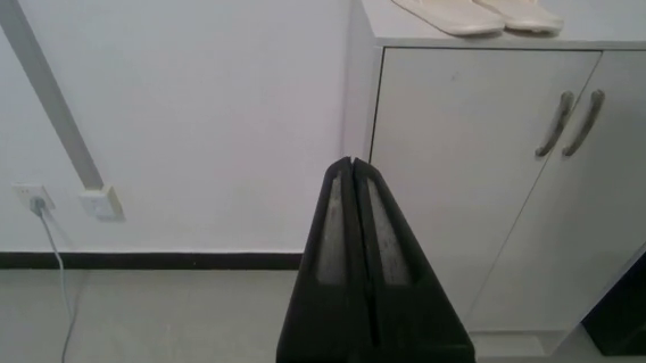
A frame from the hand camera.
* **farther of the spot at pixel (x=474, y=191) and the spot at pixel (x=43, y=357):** The spot at pixel (x=43, y=357)
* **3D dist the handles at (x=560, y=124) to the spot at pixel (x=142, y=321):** 84.4 centimetres
